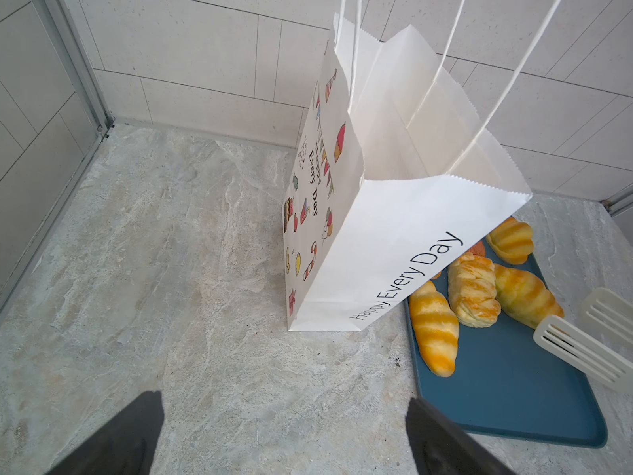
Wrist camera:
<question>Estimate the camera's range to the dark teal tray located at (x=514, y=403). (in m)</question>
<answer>0.40</answer>
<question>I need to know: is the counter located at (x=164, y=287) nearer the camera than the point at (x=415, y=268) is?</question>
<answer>no</answer>
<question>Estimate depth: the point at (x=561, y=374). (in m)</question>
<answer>0.44</answer>
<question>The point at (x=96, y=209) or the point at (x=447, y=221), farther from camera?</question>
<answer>point at (x=96, y=209)</answer>
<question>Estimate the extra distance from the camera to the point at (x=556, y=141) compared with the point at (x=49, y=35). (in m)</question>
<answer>0.24</answer>
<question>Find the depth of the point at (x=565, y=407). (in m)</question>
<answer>0.41</answer>
